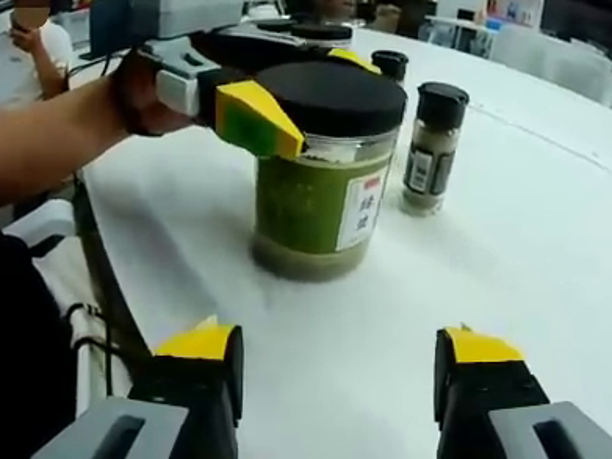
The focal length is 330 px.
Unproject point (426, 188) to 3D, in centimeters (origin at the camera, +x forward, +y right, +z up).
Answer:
(24.9, 9.6, 3.1)

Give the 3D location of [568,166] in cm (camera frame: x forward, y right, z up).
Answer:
(34.8, 36.5, 7.3)

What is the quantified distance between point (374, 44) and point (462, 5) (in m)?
4.614

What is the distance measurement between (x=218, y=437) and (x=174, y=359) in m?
0.028

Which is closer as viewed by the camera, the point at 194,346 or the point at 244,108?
the point at 194,346

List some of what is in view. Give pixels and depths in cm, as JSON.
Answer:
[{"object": "white table", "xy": [581, 270], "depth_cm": 21.3}, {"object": "black-lidded jar", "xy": [329, 180], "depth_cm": 16.2}]

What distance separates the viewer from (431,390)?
160mm

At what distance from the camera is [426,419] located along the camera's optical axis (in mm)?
148

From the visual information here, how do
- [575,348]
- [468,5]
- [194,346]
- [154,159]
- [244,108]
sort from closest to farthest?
[194,346]
[244,108]
[575,348]
[154,159]
[468,5]

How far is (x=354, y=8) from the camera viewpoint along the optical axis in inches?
178.76

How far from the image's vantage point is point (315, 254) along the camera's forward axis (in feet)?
0.656

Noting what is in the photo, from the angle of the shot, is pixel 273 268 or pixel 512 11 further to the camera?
pixel 512 11

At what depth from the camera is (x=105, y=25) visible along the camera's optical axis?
0.764 m

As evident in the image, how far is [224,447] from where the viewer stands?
2.88 inches

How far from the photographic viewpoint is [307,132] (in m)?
0.147

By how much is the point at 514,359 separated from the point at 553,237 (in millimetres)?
239

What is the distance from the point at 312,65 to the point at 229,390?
17.7cm

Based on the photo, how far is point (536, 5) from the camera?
2.394 m
